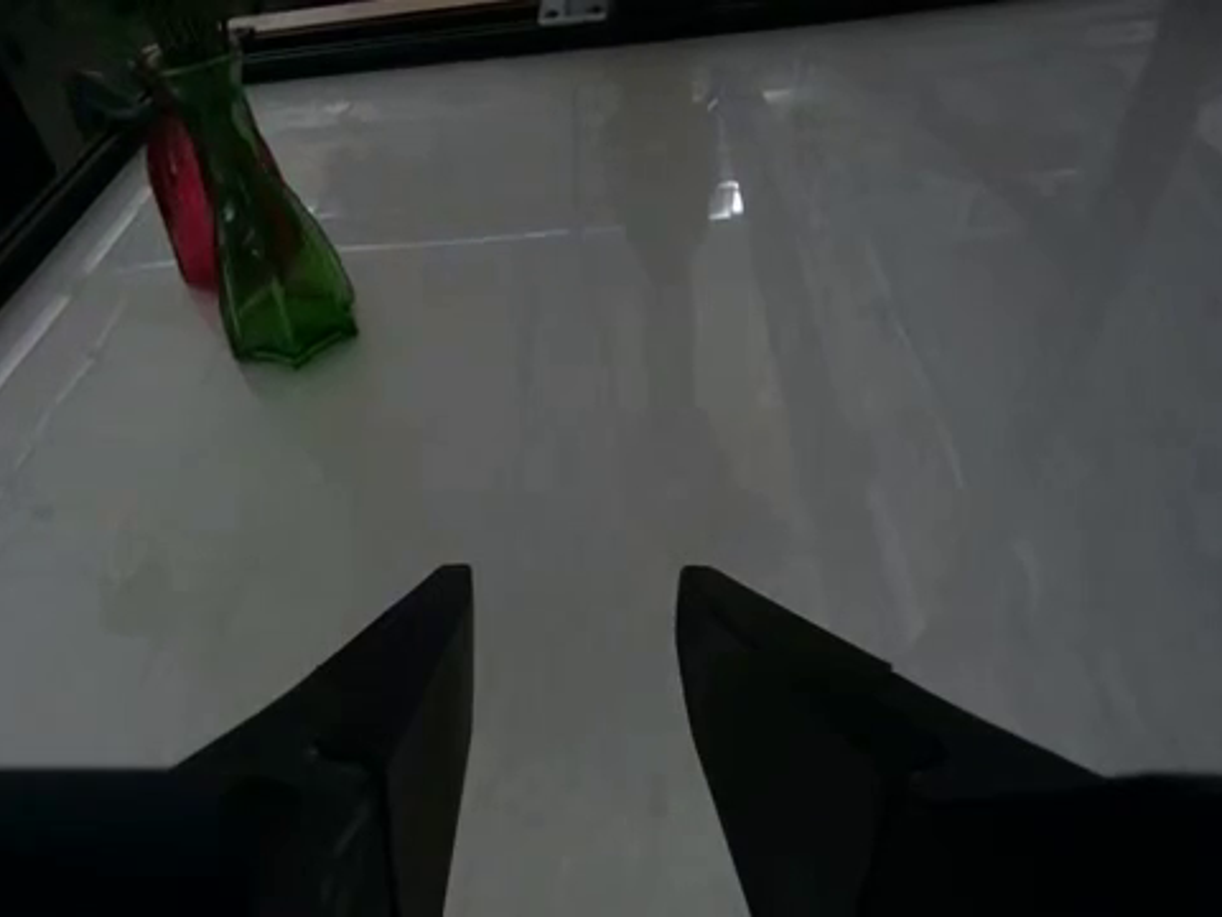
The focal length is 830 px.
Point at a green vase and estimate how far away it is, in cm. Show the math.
Pixel: (281, 271)
Edges: (215, 60), (304, 363)
Span in the image = sqrt((304 - 215)^2 + (363 - 60)^2) = 316 px
Real span ≈ 12.5 cm
Depth = focal length * real span / span in the image = 830 * 12.5 / 316 = 32.8 cm
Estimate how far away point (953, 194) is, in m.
0.401
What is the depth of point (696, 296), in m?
0.371
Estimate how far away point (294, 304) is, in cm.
35.3
